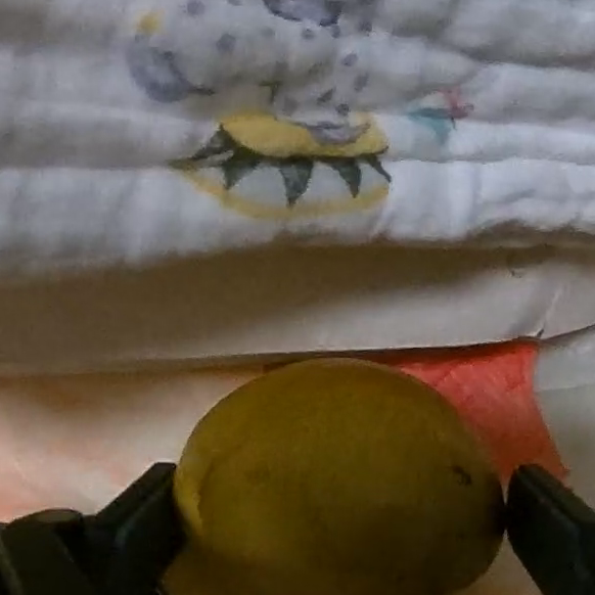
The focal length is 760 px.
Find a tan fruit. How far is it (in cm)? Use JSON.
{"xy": [336, 491], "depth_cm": 12.6}
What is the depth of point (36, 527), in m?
0.096
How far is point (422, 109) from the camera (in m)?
0.118
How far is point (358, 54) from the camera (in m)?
0.106
